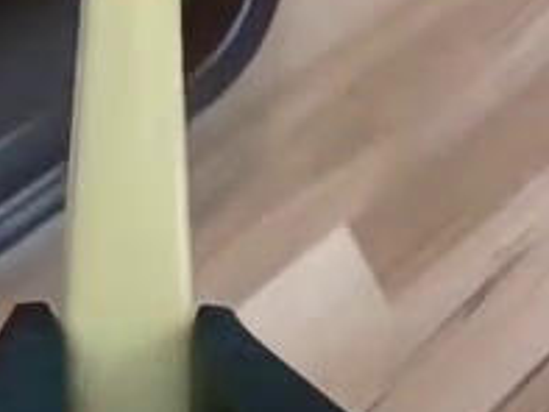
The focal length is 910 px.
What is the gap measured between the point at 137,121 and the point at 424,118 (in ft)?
0.783

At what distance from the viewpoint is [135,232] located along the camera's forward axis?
0.097 meters

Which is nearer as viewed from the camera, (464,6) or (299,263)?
(299,263)

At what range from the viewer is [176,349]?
98 millimetres

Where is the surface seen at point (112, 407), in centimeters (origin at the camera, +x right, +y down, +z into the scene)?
(-1.7, 2.1, 9.4)

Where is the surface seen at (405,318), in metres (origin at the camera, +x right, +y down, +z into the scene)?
(0.042, 0.038, 0.323)

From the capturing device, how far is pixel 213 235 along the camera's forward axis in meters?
0.283

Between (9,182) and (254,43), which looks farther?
(254,43)

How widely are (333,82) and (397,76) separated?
26 mm

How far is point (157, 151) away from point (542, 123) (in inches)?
11.03

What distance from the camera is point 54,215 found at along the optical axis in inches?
10.00

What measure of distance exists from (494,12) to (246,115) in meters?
0.109

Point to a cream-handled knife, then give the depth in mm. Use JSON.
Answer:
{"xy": [132, 224], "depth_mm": 97}

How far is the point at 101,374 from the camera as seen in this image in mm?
94

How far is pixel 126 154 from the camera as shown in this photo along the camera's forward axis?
0.098 meters

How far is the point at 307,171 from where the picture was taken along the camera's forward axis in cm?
30.3

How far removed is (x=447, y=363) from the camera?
13.08 inches

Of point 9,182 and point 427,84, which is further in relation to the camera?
point 427,84
